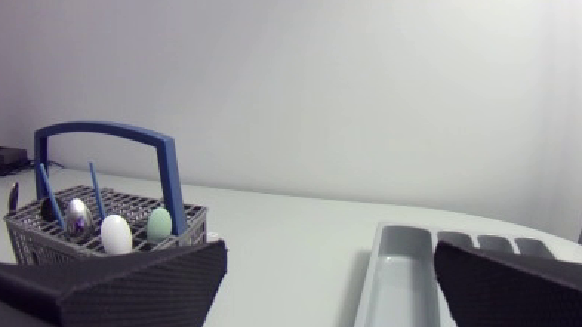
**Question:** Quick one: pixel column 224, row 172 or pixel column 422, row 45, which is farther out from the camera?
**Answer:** pixel column 224, row 172

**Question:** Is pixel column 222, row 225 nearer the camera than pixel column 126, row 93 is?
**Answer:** yes

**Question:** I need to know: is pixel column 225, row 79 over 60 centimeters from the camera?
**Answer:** yes

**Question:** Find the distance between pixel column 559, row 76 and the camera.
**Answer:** 64.9 centimeters

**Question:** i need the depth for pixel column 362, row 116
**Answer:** 76.8 centimeters

